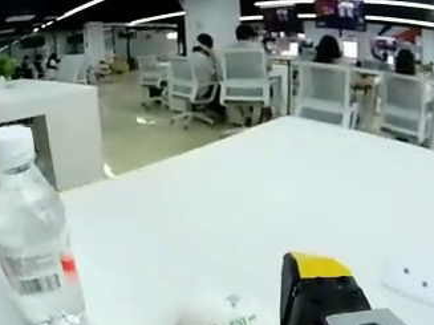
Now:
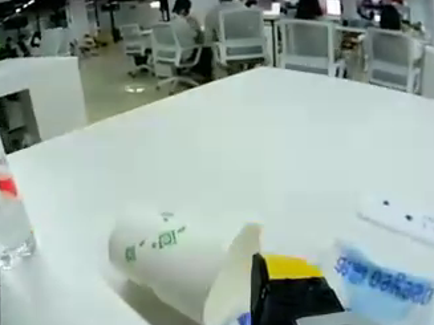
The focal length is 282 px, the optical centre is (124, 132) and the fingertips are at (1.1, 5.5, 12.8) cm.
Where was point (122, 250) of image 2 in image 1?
out of view
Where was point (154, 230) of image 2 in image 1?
[224, 316]
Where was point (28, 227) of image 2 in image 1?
[81, 300]
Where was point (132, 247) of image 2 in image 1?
out of view
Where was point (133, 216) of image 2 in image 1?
[201, 301]
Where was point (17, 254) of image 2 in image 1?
[66, 321]
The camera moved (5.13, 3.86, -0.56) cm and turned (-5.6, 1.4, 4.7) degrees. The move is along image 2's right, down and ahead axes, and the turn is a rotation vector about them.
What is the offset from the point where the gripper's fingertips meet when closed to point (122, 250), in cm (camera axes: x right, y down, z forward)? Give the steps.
In image 1: out of view, so can't triangulate
Depth by eye: about 16.6 cm
Right of the camera: about -0.1 cm
Down from the camera: about 7.4 cm
Offset = (right, down, depth) - fingertips = (-0.1, 7.4, 16.6) - (1.1, 5.5, 12.8) = (-1.2, 1.9, 3.8) cm
Between the fingers? no
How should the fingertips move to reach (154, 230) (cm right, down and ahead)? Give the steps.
In image 1: (224, 316)
Lens distortion: too large to triangulate
Depth by eye: about 15.9 cm
Right of the camera: about 1.8 cm
Down from the camera: about 5.8 cm
Offset = (right, down, depth) - fingertips = (1.8, 5.8, 15.9) - (1.1, 5.5, 12.8) = (0.7, 0.3, 3.1) cm
Between the fingers? no
